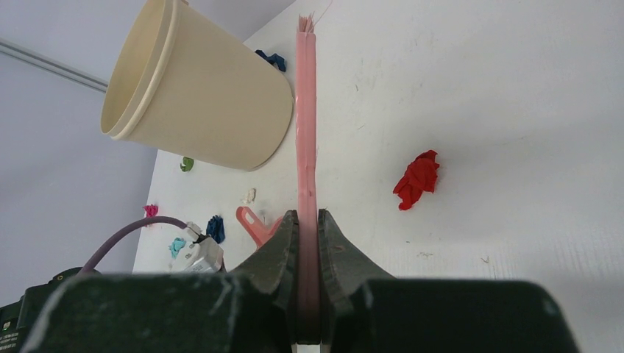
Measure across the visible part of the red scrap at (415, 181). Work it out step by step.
Real span ≈ 5.8 cm
Edges: (397, 194), (439, 164)
Apparent span = √((439 - 397)² + (194 - 164)²) = 52 px
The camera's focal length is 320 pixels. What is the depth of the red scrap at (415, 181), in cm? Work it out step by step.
Distance from the camera = focal length · real span / apparent span = 320 · 5.8 / 52 = 35.7 cm
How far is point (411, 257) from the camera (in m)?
0.349
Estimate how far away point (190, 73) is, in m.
0.421
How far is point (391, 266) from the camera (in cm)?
36.2
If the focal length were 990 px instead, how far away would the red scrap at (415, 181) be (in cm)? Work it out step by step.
Distance from the camera = focal length · real span / apparent span = 990 · 5.8 / 52 = 110.4 cm
